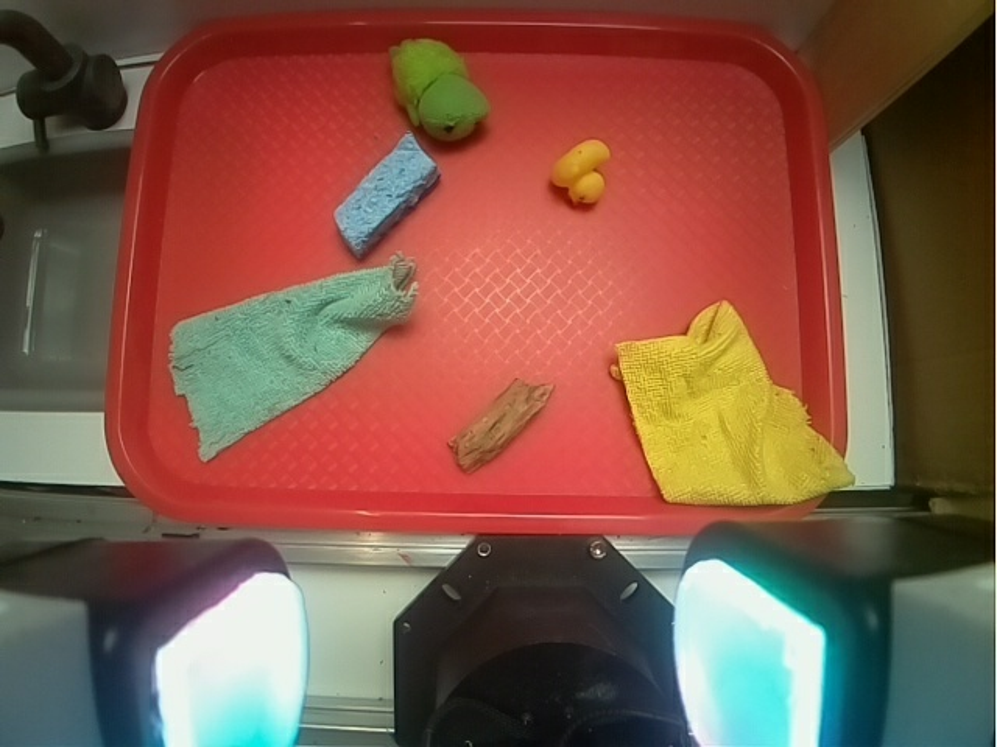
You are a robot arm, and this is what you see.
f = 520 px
Prompt: Is the width of the wood chip at 502,424 above 4.3 centimeters?
Response: no

Prompt: Tell me the actual length of the wood chip at 502,424. (in centimeters) Digits only.
Response: 6.5

